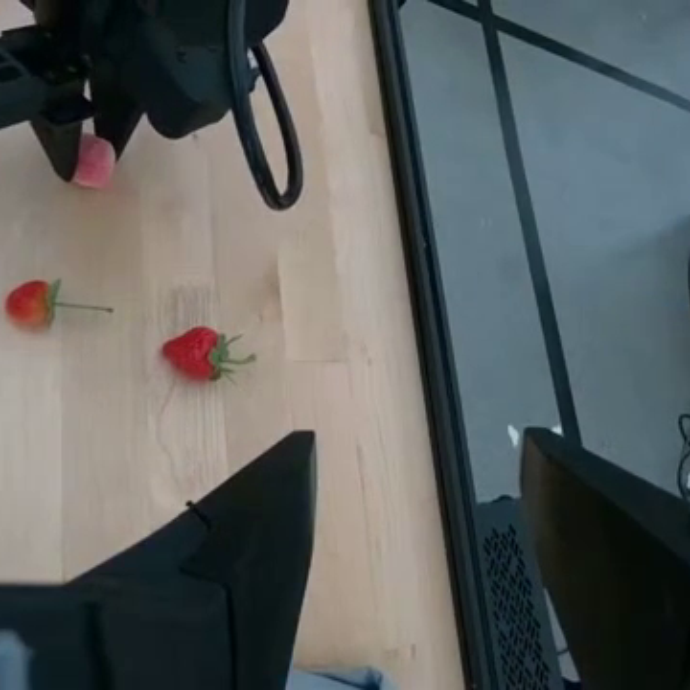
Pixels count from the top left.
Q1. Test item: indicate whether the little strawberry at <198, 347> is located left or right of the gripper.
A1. left

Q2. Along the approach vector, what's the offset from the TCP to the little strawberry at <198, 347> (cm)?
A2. roughly 25.0 cm

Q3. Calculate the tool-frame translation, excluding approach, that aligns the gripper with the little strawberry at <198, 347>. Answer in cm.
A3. 10.4 cm left, 7.3 cm down

